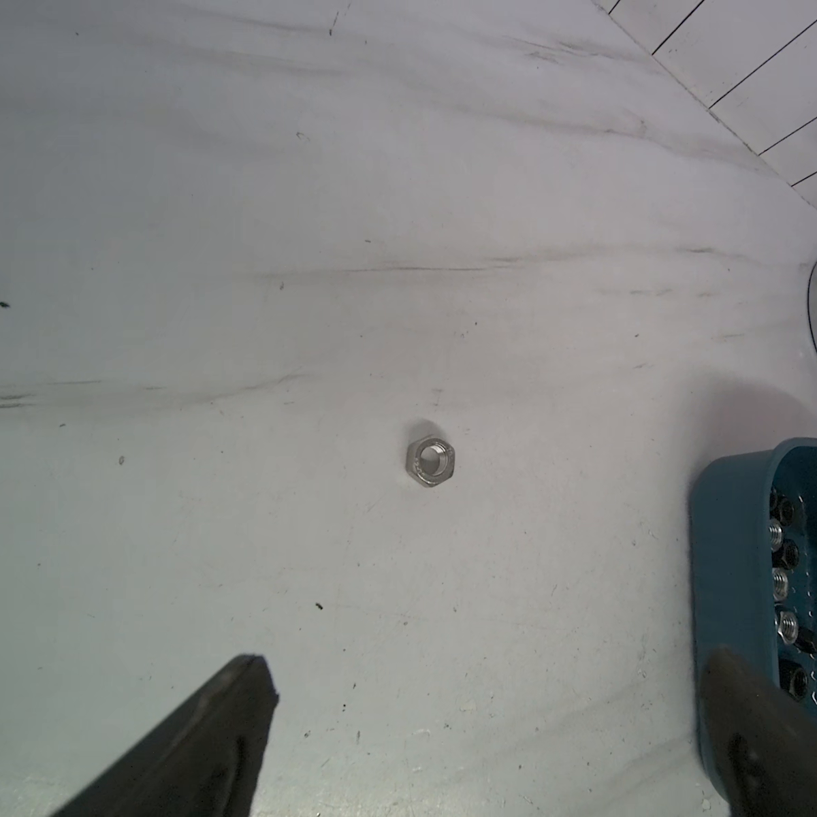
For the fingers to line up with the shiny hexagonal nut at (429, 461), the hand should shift 2.0 cm to the left.
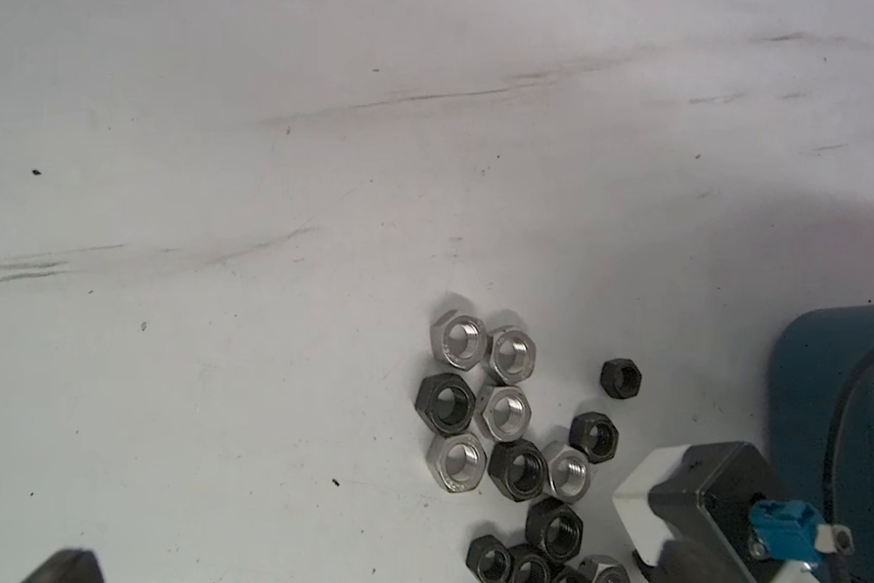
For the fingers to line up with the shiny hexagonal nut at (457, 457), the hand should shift 4.7 cm to the right.
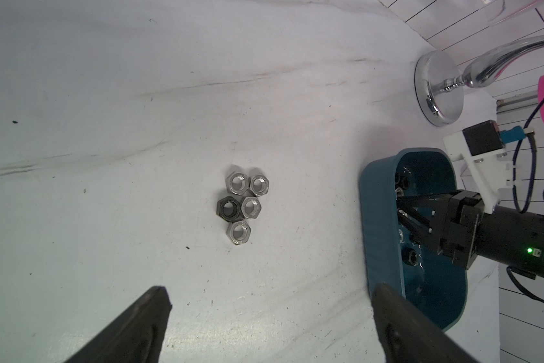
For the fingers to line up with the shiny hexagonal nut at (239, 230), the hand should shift 2.5 cm to the left.
